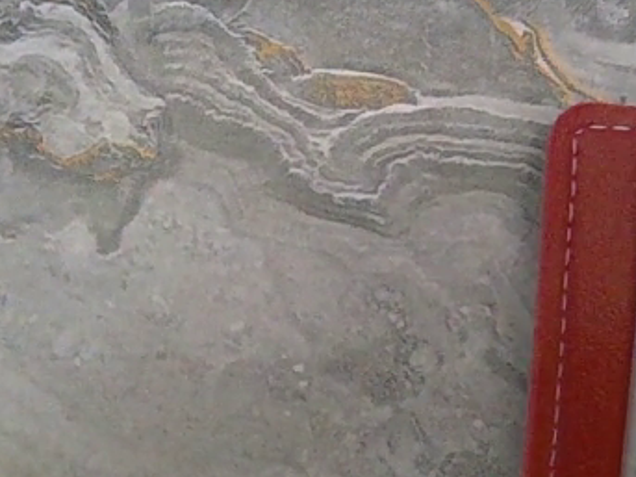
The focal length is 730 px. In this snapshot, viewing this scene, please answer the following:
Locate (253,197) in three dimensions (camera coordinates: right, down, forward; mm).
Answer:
(-9, -6, 105)

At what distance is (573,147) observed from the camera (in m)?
0.097

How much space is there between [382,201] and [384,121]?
0.037 feet

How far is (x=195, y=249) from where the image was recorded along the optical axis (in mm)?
107

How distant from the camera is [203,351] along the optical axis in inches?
4.20

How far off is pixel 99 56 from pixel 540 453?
85mm

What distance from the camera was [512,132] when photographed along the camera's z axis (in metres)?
0.101

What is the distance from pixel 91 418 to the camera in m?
0.109

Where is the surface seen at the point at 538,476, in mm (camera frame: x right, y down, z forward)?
(31, 33, 99)

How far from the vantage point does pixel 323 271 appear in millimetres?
104

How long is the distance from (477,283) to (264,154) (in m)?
0.035

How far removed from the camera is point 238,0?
0.105 meters

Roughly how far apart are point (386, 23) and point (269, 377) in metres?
0.053

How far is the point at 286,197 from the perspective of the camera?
105 millimetres

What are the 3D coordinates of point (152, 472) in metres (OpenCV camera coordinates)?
(-0.024, 0.034, 0.108)

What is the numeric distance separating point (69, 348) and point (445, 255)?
0.187ft

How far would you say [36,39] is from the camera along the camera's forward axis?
109 millimetres

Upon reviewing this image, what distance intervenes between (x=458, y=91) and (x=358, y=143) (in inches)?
0.62
